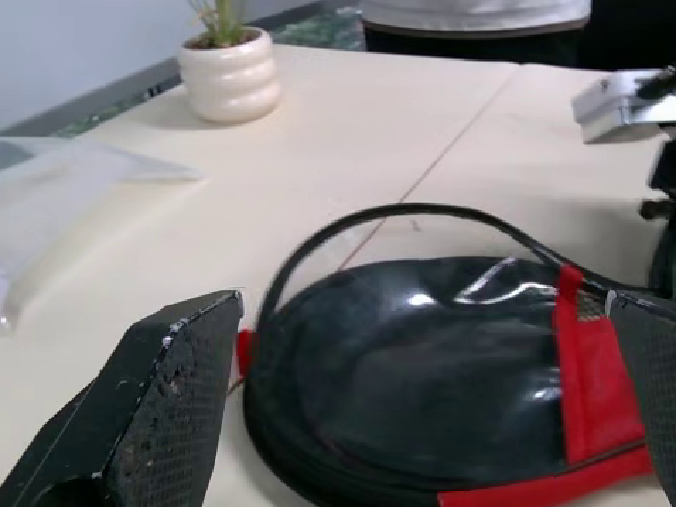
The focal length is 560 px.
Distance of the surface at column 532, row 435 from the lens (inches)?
9.2in
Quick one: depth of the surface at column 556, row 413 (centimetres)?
24.0cm
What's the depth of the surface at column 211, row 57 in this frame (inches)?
21.7in
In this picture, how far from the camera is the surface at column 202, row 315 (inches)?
3.3in
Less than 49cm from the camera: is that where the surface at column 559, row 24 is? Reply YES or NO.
NO
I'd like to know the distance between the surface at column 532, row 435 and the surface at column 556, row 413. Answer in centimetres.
1.6cm
